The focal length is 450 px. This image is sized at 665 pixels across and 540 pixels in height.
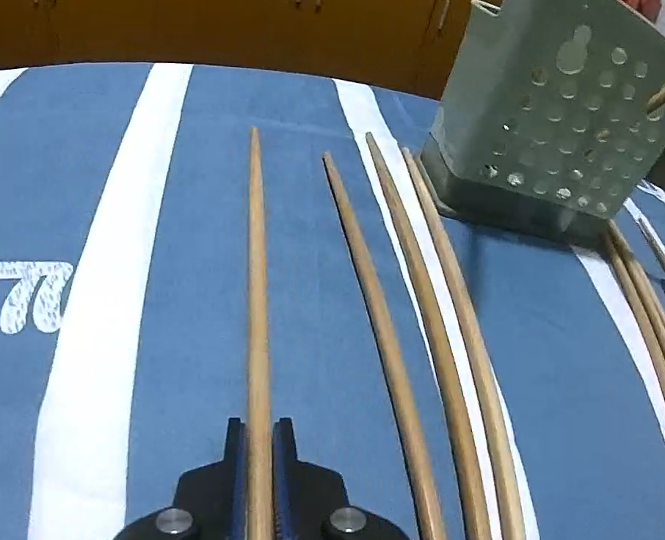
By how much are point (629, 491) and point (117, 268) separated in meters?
0.231

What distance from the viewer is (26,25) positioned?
3.228ft

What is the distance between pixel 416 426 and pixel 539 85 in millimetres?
158

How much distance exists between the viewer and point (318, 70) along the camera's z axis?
133.4cm

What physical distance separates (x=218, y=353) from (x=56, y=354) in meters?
0.055

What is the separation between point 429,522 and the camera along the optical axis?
0.386ft

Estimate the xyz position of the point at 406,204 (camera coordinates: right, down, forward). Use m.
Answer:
(0.039, -0.035, 0.233)

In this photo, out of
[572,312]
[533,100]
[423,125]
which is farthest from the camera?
[423,125]

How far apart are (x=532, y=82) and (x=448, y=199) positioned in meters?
0.079

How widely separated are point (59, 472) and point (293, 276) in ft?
0.364

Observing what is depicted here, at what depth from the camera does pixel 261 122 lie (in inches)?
10.12

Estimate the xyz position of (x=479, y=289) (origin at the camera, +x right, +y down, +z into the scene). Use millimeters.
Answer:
(68, 8, 201)

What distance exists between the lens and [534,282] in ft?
0.715

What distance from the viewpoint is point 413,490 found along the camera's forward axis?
0.416 feet

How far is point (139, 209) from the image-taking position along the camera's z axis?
18.2 cm

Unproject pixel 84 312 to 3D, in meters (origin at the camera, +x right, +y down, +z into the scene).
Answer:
(-0.086, 0.013, 0.140)

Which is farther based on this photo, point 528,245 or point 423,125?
point 423,125

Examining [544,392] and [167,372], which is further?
[544,392]

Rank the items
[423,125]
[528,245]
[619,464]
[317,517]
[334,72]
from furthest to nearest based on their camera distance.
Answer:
[334,72], [423,125], [528,245], [619,464], [317,517]

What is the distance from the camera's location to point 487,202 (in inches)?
9.19

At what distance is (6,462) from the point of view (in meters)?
0.096

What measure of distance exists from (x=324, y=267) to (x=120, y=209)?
92 millimetres

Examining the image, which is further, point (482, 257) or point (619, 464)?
point (482, 257)
